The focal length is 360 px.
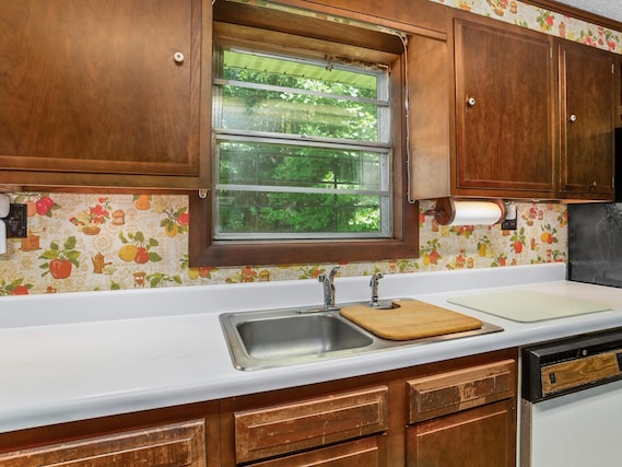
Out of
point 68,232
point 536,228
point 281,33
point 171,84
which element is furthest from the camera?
point 536,228

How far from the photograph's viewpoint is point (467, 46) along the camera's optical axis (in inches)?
57.3

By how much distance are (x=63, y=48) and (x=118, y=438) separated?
0.97m

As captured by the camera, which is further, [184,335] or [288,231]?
[288,231]

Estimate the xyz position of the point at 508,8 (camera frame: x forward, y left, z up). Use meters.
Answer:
(1.85, -1.04, 1.18)

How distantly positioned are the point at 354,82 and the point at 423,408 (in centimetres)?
151

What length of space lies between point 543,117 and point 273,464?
1720 mm

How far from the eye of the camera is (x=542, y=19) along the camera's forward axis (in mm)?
1928

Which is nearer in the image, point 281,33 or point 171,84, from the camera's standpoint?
point 171,84

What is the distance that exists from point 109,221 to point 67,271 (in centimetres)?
22

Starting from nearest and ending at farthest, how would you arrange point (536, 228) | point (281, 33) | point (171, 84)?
point (171, 84) < point (281, 33) < point (536, 228)

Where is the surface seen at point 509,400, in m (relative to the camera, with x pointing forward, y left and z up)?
(1.14, -0.64, -0.54)

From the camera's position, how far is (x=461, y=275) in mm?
1780

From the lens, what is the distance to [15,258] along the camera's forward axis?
4.06 ft

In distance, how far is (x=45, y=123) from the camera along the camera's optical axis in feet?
3.17

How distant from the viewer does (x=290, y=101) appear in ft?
5.57

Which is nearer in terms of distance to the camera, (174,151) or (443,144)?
(174,151)

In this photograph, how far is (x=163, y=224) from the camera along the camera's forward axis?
1.38 metres

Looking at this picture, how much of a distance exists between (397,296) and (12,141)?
1.45 metres

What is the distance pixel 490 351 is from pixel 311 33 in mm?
1457

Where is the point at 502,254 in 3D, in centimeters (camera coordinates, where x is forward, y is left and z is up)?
(192, -104, -11)

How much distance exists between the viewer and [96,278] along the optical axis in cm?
131

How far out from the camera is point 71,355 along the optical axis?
977mm
